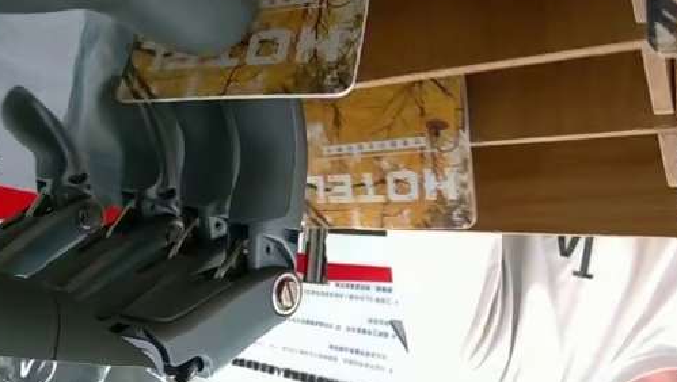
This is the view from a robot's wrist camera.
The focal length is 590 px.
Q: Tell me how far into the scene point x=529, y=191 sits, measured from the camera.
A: I'd say 16.4 centimeters.
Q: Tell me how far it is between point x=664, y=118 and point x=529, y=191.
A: Around 4.4 centimeters, point to point.
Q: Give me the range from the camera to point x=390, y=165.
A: Close to 15.5 centimeters.
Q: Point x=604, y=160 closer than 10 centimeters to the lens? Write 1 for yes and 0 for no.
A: 0
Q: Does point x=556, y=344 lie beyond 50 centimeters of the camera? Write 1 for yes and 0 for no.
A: 1
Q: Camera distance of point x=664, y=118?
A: That's 12.5 centimeters.
